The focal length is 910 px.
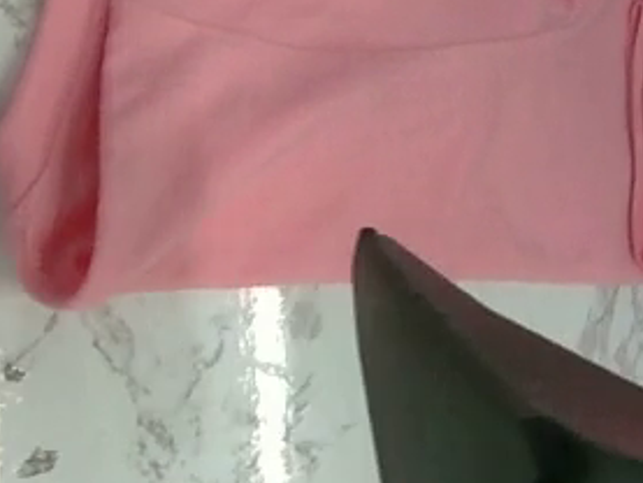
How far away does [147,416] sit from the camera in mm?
255

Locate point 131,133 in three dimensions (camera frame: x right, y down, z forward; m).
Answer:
(-0.053, -0.030, 0.246)

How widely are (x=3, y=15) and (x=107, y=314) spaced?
0.09 meters

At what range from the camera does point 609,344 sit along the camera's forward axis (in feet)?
1.26

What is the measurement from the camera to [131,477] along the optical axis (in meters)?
0.25

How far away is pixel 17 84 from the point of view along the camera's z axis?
22.8 centimetres

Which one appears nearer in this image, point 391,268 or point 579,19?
point 391,268

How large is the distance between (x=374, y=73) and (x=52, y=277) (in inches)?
5.24

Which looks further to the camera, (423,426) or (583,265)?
(583,265)

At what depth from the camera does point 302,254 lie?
11.35 inches

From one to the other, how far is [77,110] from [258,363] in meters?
0.09

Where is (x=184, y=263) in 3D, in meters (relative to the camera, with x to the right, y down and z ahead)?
(-0.040, 0.006, 0.260)

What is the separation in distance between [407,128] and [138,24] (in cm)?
10.6

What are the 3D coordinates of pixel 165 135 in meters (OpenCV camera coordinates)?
(-0.044, -0.030, 0.256)

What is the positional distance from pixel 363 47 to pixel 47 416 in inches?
6.09

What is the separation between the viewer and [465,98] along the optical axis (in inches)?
13.09

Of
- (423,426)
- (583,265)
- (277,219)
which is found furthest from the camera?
(583,265)

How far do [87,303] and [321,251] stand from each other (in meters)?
0.09

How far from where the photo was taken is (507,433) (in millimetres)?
88

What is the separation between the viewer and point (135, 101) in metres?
0.25

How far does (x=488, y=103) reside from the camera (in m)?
0.34

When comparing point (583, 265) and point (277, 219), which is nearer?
point (277, 219)

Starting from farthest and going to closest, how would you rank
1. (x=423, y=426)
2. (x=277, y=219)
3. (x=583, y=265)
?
(x=583, y=265) → (x=277, y=219) → (x=423, y=426)
